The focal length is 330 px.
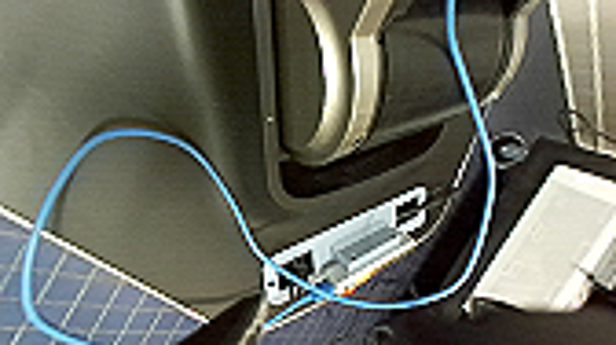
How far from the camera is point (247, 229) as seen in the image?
0.808 ft

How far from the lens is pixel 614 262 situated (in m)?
0.830

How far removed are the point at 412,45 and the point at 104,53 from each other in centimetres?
16.4

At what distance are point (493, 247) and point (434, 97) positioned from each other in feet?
3.160

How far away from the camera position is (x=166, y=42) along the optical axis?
190mm

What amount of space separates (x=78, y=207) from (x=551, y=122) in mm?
1760

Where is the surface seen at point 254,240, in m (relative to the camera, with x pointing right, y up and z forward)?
(-0.039, -0.047, 0.264)

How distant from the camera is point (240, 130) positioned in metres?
0.218

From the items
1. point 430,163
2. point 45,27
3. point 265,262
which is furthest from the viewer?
point 430,163

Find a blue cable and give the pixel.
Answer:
(493,170)

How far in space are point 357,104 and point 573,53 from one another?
149.9 centimetres

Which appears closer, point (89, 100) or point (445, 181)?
point (89, 100)

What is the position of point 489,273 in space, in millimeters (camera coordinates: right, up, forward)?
(551, -271, 971)

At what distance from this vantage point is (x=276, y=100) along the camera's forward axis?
20.8 centimetres

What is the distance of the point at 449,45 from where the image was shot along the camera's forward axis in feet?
0.611

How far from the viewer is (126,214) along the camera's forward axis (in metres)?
0.203

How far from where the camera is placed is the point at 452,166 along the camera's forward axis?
0.402 meters

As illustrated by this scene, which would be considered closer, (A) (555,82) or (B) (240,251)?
(B) (240,251)
